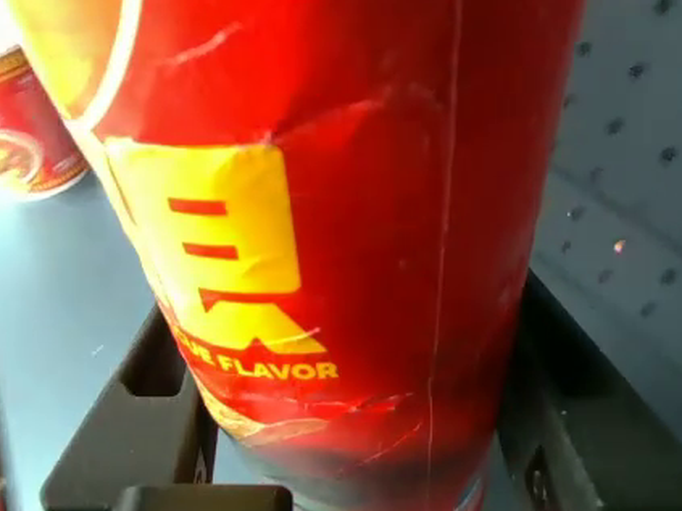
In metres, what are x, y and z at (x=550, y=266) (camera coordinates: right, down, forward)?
(0.118, 0.006, 0.303)

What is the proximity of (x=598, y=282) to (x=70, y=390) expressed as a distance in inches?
10.91

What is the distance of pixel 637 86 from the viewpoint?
0.214 meters

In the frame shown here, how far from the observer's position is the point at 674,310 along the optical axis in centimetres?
24.8

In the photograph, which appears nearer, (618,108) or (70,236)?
(618,108)

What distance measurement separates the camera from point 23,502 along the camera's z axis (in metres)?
0.225

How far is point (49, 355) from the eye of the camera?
0.275 m

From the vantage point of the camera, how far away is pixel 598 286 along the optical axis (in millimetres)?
280

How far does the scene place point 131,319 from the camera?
0.944 feet

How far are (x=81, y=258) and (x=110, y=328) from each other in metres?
0.062

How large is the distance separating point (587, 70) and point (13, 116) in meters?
0.310

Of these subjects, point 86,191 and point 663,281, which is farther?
point 86,191

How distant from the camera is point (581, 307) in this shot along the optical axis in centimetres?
28.3

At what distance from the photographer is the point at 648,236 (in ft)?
0.795

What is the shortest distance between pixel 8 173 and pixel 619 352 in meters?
0.373

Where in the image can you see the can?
(350, 208)

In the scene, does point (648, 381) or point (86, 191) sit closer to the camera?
point (648, 381)

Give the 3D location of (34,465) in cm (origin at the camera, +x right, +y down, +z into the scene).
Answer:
(-14.2, 9.7, 23.5)
